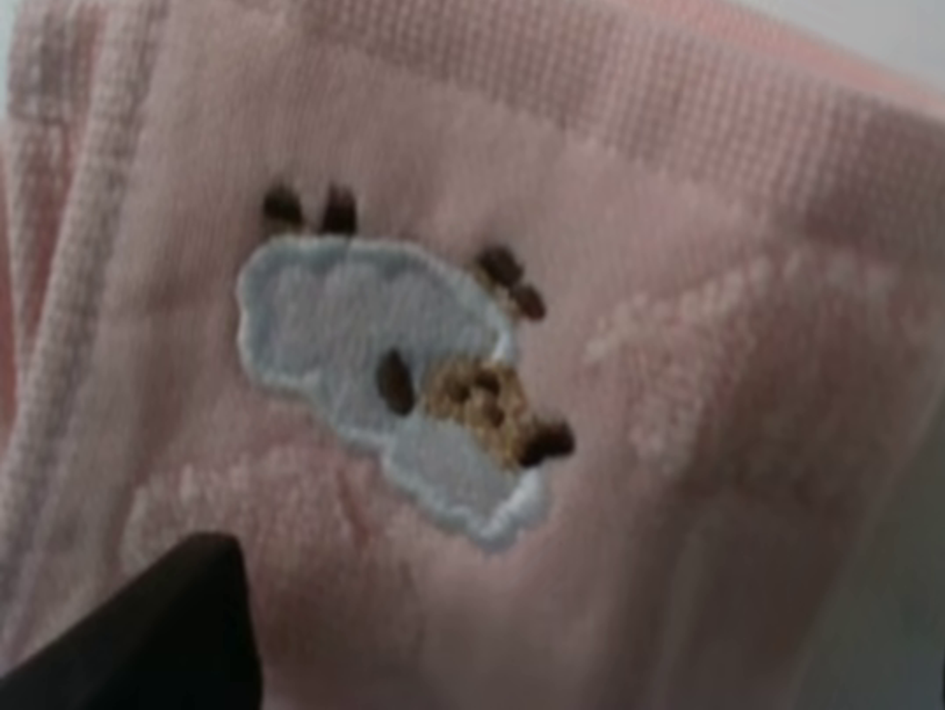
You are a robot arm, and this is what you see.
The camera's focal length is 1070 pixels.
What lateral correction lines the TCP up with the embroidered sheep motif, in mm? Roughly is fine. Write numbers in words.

Twenty millimetres left.

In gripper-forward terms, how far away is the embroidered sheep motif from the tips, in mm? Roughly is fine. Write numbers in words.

Eleven millimetres.

